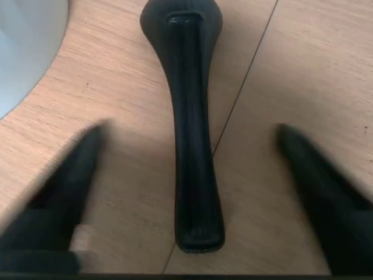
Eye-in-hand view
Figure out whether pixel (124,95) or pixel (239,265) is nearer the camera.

pixel (239,265)

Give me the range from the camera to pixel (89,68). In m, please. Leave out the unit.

0.170

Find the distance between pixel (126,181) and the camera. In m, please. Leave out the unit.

0.151

